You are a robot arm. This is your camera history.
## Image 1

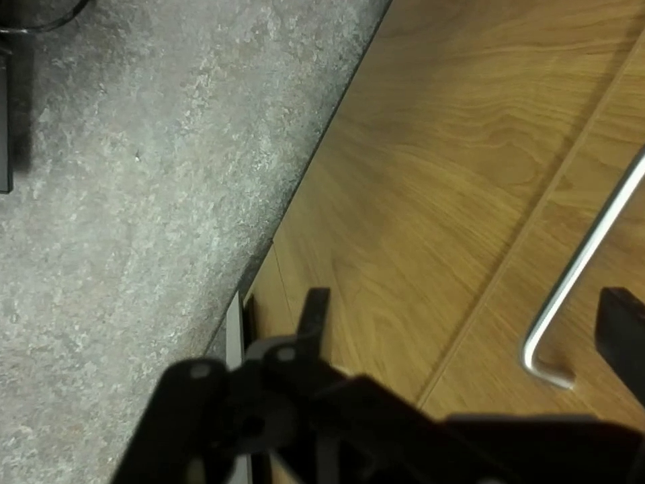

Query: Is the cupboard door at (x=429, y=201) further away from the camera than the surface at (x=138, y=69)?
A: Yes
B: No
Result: B
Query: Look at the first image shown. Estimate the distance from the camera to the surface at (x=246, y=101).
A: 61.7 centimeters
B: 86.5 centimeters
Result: B
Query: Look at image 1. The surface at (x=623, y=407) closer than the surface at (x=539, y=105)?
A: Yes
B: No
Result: A
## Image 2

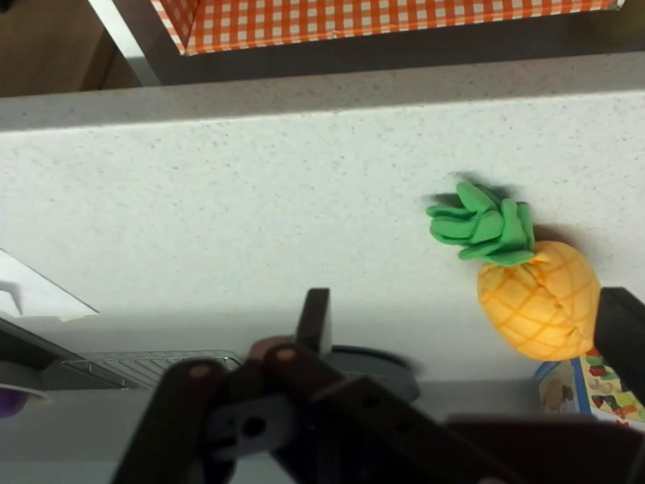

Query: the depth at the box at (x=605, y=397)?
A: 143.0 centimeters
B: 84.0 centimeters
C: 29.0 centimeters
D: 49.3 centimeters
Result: D
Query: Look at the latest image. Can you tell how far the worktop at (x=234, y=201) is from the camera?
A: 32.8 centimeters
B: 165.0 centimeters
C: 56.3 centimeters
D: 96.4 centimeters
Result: A
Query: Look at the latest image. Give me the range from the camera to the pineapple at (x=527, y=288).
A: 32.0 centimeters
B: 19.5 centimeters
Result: A
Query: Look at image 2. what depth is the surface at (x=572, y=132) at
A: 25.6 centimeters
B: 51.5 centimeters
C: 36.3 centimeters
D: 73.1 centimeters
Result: A
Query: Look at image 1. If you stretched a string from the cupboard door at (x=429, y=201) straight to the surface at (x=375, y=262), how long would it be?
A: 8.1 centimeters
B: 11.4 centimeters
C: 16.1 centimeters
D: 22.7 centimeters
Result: A
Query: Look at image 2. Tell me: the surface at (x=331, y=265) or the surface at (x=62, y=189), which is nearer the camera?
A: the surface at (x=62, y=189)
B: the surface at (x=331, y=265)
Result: A
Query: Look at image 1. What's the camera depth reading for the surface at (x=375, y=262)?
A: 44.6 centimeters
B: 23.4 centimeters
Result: A
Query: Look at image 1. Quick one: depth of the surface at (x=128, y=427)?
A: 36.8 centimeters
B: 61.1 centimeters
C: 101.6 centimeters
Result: C
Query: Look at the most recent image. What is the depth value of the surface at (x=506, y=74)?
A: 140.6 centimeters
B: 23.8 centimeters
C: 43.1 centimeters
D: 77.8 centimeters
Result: B
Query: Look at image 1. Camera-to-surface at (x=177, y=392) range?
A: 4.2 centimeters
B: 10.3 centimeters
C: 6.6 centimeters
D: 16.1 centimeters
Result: B
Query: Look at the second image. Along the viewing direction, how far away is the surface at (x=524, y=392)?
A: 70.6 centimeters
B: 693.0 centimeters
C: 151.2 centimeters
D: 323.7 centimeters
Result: A
